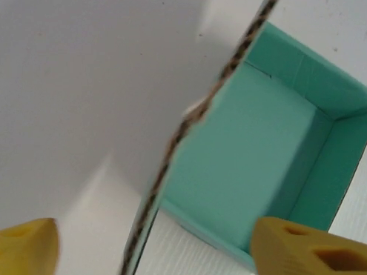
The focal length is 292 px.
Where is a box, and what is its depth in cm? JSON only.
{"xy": [242, 148], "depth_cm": 23.1}
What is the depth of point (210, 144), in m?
0.228
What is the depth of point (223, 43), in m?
0.252
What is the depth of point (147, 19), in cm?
24.8
